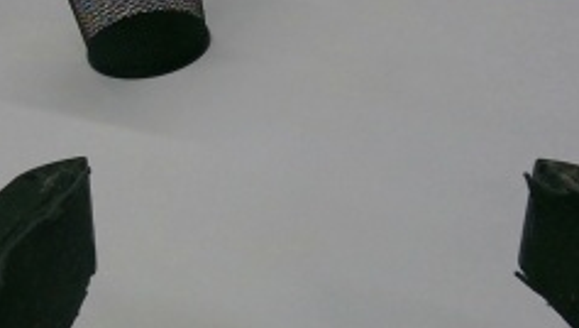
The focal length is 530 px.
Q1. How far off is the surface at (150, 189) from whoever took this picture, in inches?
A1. 9.8 in

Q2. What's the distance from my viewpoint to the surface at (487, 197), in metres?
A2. 0.236 m

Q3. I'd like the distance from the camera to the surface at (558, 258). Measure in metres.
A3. 0.088 m

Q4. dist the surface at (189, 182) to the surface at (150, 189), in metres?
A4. 0.019 m

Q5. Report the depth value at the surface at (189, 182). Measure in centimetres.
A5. 25.1 cm

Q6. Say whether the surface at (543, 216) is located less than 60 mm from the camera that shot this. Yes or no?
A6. No

